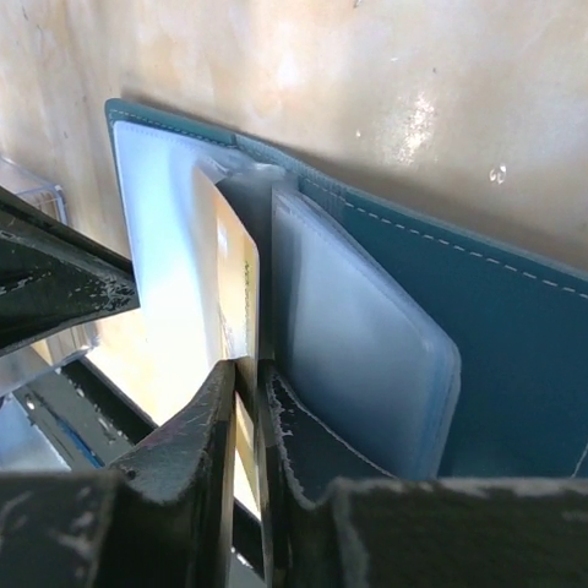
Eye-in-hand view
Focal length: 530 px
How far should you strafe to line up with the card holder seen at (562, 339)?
right by 56 millimetres

